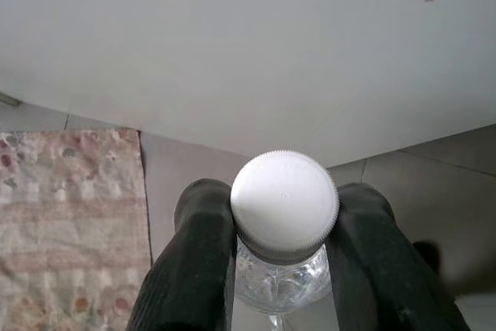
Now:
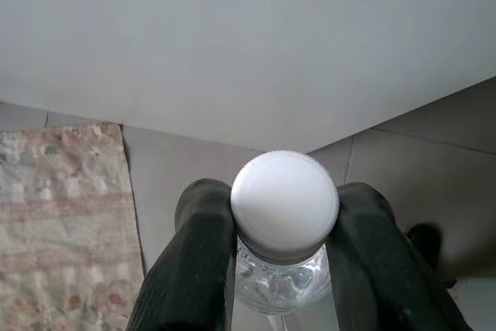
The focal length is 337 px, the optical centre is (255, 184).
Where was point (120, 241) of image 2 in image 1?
[130, 246]
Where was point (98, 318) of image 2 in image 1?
[104, 322]
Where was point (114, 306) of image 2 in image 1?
[120, 311]
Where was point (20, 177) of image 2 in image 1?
[36, 176]
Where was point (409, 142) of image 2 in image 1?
[421, 164]
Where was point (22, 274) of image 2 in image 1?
[31, 274]
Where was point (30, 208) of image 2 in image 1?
[44, 208]
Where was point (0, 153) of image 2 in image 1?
[18, 153]
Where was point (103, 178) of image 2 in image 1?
[118, 183]
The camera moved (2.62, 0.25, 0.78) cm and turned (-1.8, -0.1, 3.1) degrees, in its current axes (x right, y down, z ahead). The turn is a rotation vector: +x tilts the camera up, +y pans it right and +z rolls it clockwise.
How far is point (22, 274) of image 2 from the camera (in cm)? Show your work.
Match in image 1: (31, 274)
Lens distortion: small
Corrected for the turn = (31, 274) rotated by (1.8, 0.1, -3.1) degrees = (39, 274)
Parallax in x = 39 - 22 = 17 px
Pixels from centre = 39 - 255 = -216 px
Depth = (focal length · move right - pixels from centre · move ahead) / parallax = (337 · 2.62 - (-216) · 0.78) / 17 = (882.94 - (-168.48)) / 17 = 1051.42 / 17 = 61.8 cm
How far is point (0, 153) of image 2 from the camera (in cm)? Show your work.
Match in image 1: (18, 153)
Lens distortion: small
Corrected for the turn = (18, 153) rotated by (1.8, 0.1, -3.1) degrees = (17, 155)
Parallax in x = 17 - 0 = 17 px
Pixels from centre = 17 - 255 = -238 px
Depth = (focal length · move right - pixels from centre · move ahead) / parallax = (337 · 2.62 - (-238) · 0.78) / 17 = (882.94 - (-185.64)) / 17 = 1068.58 / 17 = 62.9 cm
